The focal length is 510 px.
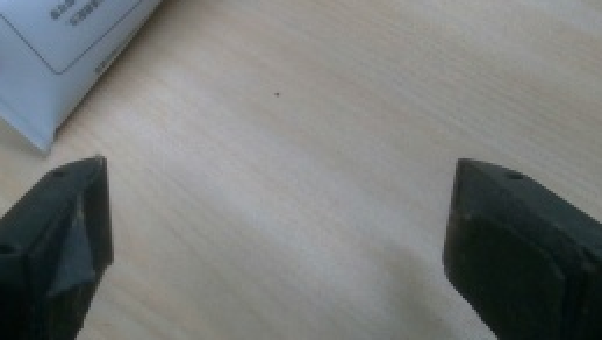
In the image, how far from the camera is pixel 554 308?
0.243 ft

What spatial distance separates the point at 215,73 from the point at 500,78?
0.271 ft

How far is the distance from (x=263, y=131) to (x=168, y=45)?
43 mm

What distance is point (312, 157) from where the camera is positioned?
14.0 cm

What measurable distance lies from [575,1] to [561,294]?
0.125 metres

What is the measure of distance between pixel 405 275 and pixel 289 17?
0.278 feet

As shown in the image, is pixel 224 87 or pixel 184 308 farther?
pixel 224 87

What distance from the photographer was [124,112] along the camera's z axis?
14.3 cm

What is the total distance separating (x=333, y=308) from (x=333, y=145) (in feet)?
0.143

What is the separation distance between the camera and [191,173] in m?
0.136

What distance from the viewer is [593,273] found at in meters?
0.069

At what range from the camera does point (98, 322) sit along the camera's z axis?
11.9 cm

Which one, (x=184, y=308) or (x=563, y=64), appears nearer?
(x=184, y=308)

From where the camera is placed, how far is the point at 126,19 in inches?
5.34

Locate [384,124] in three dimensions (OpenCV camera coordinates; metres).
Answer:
(0.023, -0.013, 0.145)

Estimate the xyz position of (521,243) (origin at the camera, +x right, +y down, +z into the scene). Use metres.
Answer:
(0.032, 0.011, 0.080)

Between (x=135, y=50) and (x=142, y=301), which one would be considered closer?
(x=142, y=301)

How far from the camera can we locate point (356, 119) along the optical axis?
14.5cm

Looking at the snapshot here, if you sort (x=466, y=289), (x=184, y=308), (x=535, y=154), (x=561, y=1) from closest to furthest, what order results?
(x=466, y=289), (x=184, y=308), (x=535, y=154), (x=561, y=1)

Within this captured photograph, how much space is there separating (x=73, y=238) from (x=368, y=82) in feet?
0.329

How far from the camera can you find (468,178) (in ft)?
0.310

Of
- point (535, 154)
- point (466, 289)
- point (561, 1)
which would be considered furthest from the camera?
point (561, 1)

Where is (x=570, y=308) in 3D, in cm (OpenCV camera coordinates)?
(3.5, 1.8, 7.2)
